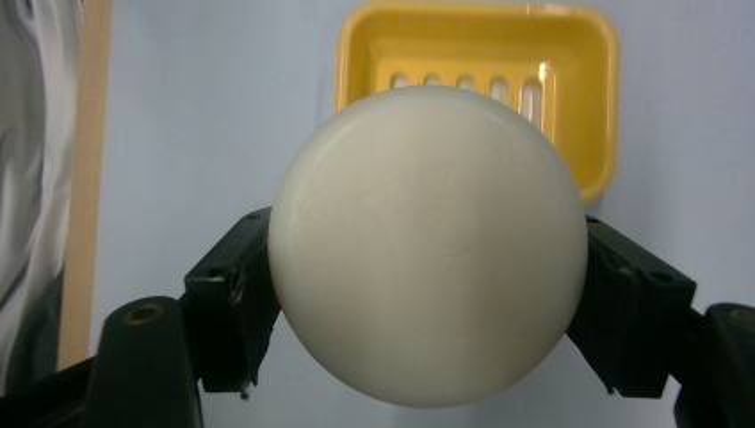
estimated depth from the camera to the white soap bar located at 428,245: 6.5 centimeters.
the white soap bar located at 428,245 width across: 5.8 centimeters.
